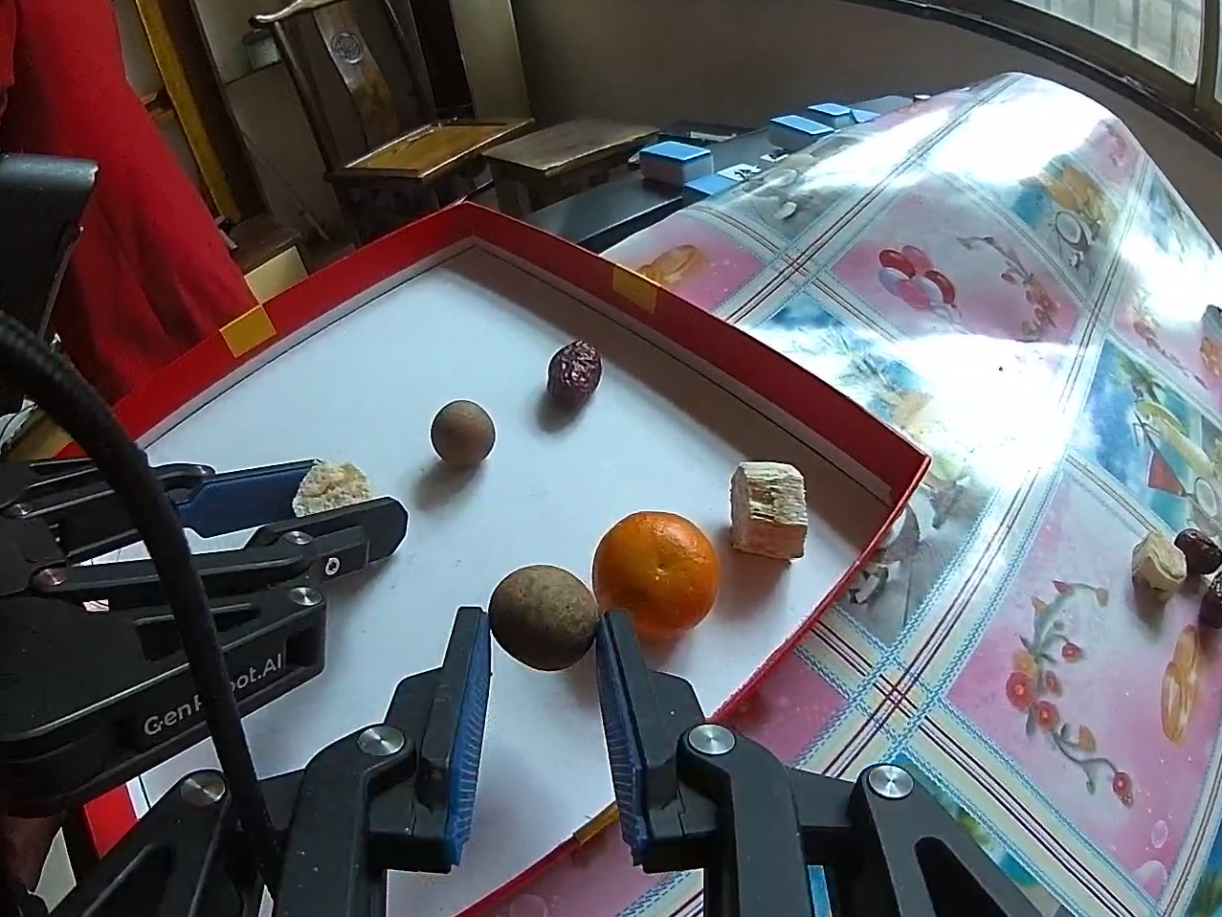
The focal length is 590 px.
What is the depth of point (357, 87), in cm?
128.9
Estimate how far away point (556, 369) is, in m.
0.211
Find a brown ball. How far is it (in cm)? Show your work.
Pixel: (543, 616)
Edges: (504, 577), (584, 657)
Apparent size = √((584 - 504)² + (657 - 577)²) = 113 px
True size ≈ 2.4 cm
Depth = focal length · true size / apparent size = 590 · 2.4 / 113 = 12.5 cm
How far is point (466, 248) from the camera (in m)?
0.308
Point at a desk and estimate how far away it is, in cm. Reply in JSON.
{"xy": [957, 298], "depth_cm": 23.6}
